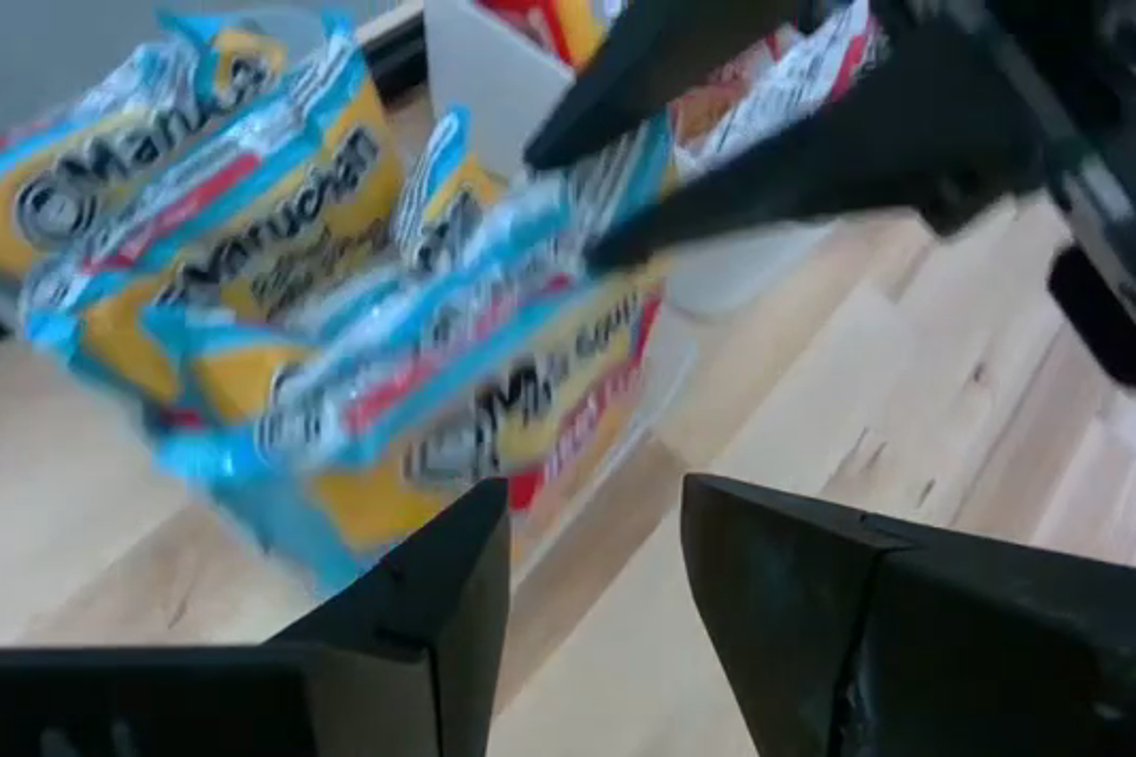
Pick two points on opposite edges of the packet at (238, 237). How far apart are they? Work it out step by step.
Physical size ≈ 11.4 cm
Endpoints: (82, 373), (383, 113)
Size in the image = √((383 − 82)² + (373 − 113)²) = 398 px
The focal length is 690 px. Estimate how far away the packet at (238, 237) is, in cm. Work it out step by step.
Depth = focal length × physical size ÷ size in the image = 690 × 11.4 ÷ 398 = 19.8 cm
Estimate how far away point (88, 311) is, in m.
0.166
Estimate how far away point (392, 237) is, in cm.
22.0
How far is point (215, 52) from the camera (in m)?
0.201
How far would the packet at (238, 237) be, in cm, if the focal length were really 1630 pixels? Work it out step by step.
Depth = focal length × physical size ÷ size in the image = 1630 × 11.4 ÷ 398 = 46.7 cm
